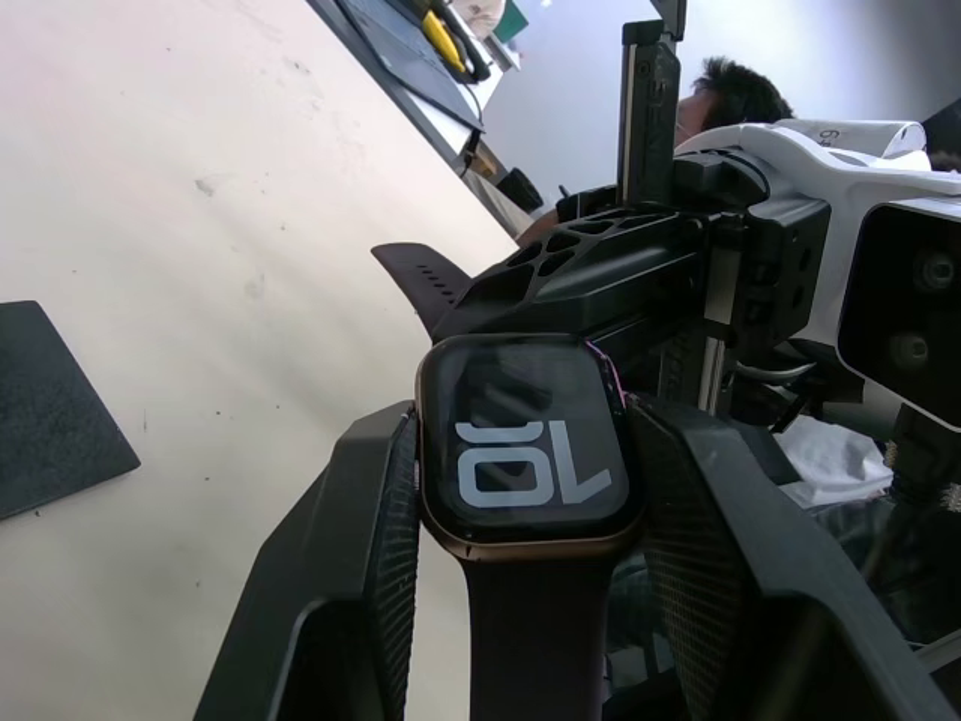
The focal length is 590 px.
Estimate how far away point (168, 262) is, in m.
0.23
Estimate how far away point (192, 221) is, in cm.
24.8
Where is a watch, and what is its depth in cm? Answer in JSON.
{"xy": [532, 488], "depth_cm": 8.5}
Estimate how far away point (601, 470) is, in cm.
8.8
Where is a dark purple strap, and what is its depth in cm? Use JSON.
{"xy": [538, 615], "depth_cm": 8.7}
